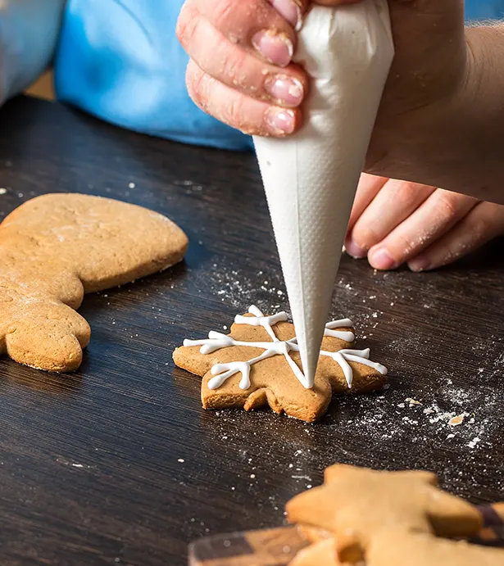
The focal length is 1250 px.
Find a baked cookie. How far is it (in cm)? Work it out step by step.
Pixel: (276, 367)
Edge pixels: (174, 360), (386, 372)
Size in the image = √((386 − 174)² + (372 − 360)²) = 212 px
True size ≈ 8.7 cm
Depth = focal length × true size / size in the image = 1250 × 8.7 / 212 = 51.3 cm
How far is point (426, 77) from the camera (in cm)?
50.0
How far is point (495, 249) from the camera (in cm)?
64.3
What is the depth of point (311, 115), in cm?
43.9
